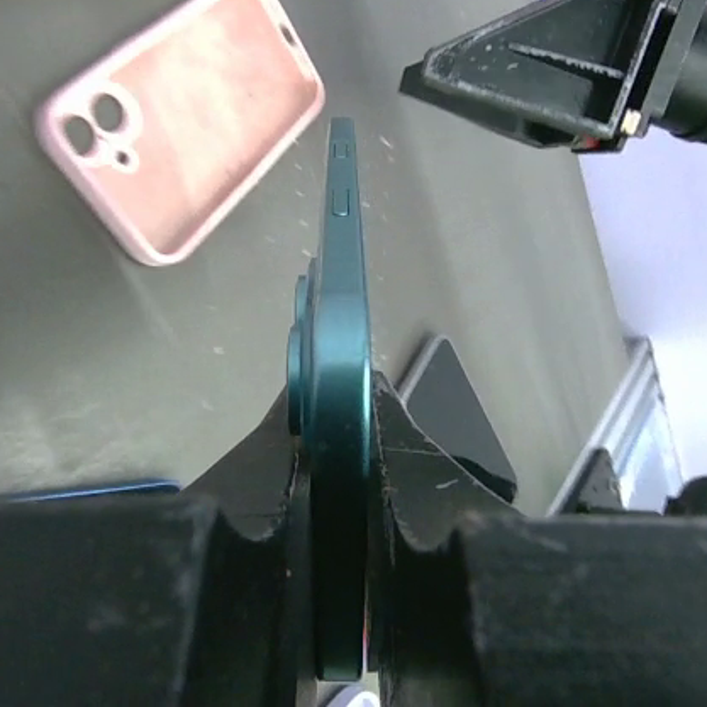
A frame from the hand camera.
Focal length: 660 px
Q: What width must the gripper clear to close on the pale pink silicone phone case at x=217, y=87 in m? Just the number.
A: 0.081
